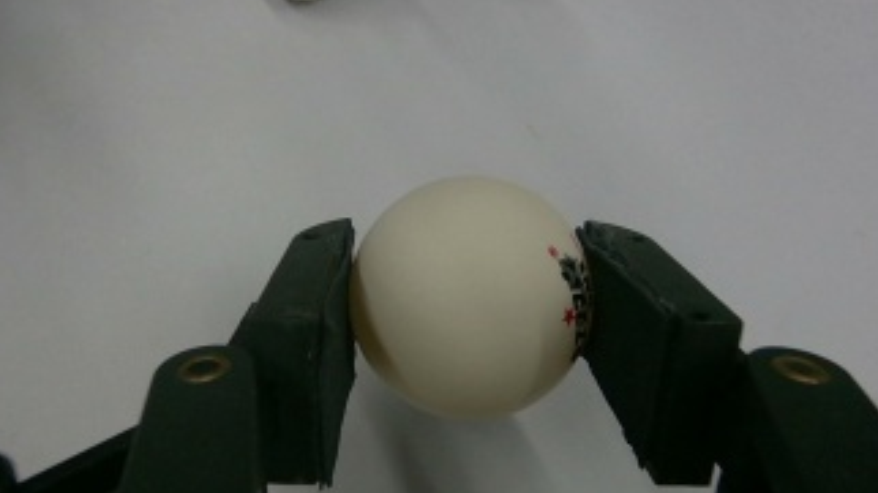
Question: Please work out how wide the white ball is. Use a full sentence.
Answer: The real width of the white ball is roughly 30 mm.

